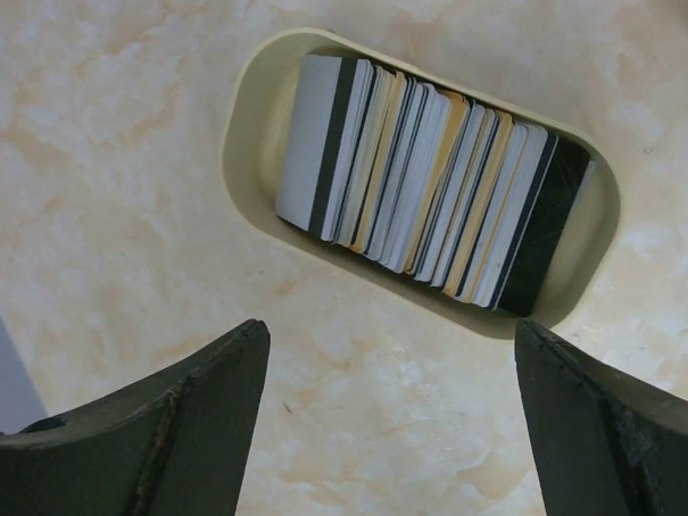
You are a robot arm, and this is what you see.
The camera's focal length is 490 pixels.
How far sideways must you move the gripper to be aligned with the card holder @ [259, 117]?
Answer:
2.6 inches to the left
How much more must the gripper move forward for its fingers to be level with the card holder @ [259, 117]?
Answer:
Approximately 5.5 inches
